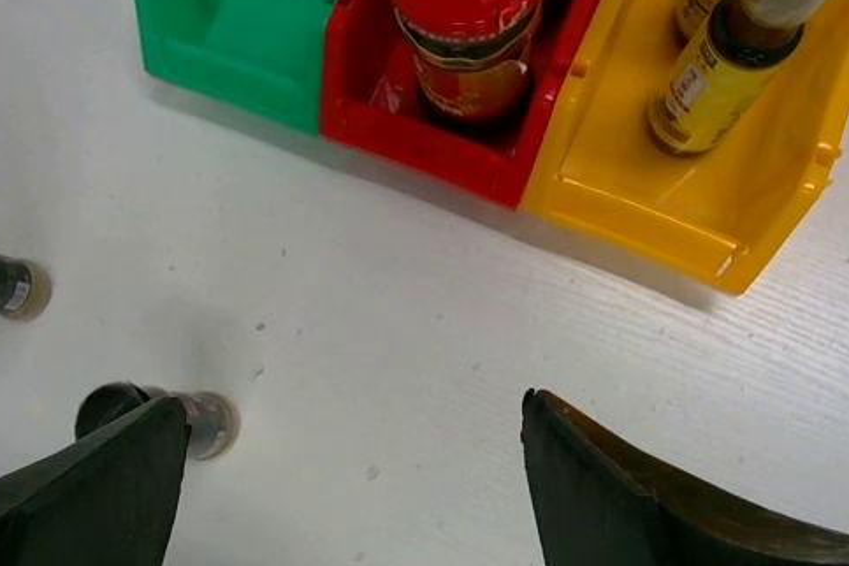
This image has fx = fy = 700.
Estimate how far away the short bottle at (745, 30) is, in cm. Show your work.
Physical size ≈ 3.4 cm
Edges: (717, 8), (784, 60)
Size in pixels = √((784 - 717)² + (60 - 8)²) = 85 px
Depth = focal length · physical size / size in pixels = 700 · 3.4 / 85 = 28.0 cm
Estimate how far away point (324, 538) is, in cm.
39.0
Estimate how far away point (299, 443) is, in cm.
40.0
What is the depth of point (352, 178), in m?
0.417
